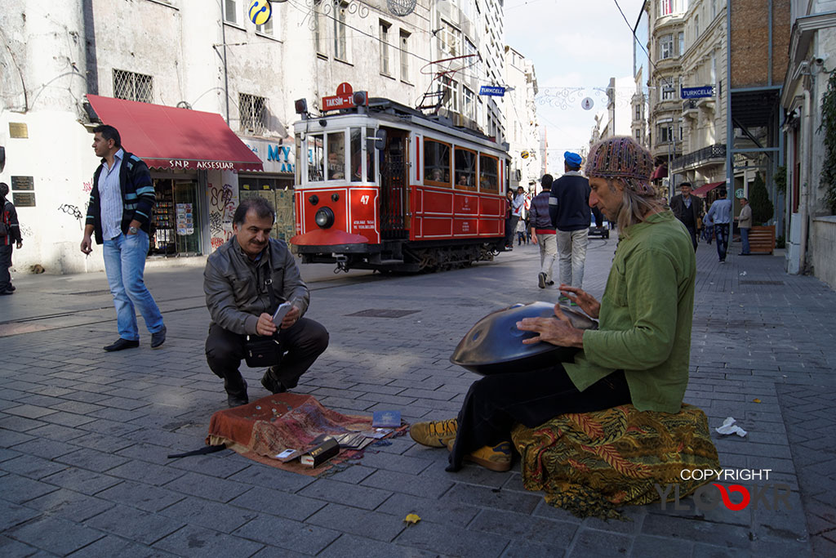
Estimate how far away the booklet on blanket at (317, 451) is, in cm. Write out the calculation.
Edge pixels: (302, 464), (338, 441)
True span ~ 21.3 cm
Span in pixels = sqrt((338 - 302)**2 + (464 - 441)**2) = 43 px
Focal length ~ 640 px
Depth = focal length * true span / span in pixels = 640 * 21.3 / 43 = 317.0 cm
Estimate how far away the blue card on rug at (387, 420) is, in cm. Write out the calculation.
Edge pixels: (372, 419), (401, 419)
True span ~ 17.2 cm
Span in pixels = 401 - 372 = 29 px
Depth = focal length * true span / span in pixels = 640 * 17.2 / 29 = 379.6 cm
